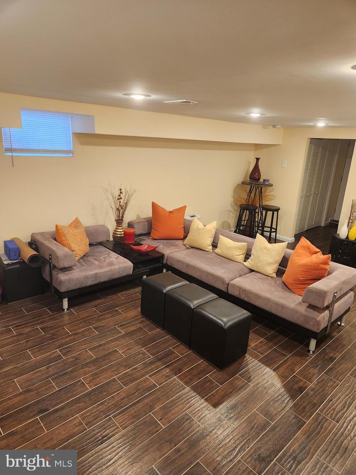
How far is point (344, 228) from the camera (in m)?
5.216
